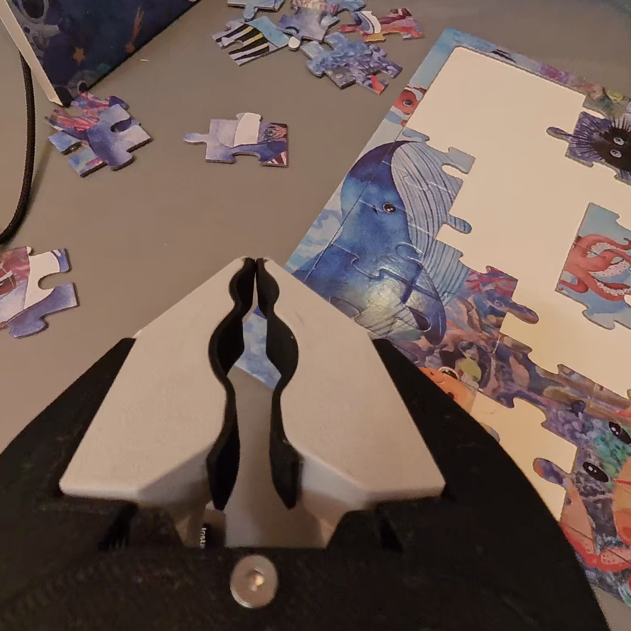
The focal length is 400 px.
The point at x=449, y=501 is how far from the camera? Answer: The depth is 6.8 cm.
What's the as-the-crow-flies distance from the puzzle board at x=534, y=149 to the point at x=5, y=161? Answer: Somewhere around 31.6 cm.
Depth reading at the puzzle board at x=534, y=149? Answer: About 27.2 cm from the camera.
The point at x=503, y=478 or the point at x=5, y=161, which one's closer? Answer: The point at x=503, y=478 sits closer.
